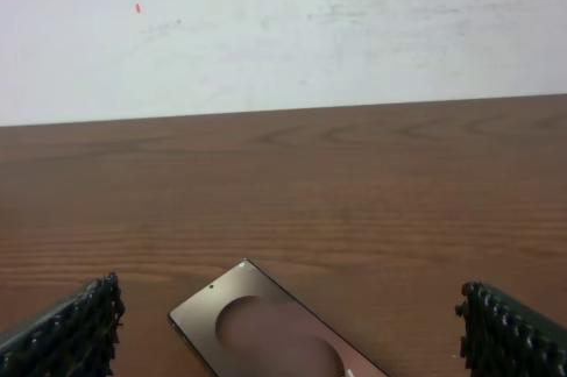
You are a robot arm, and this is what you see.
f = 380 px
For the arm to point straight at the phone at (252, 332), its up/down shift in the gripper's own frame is 14.2 centimetres down.
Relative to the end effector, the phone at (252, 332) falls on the left.
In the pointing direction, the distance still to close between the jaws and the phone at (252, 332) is 11.3 centimetres.
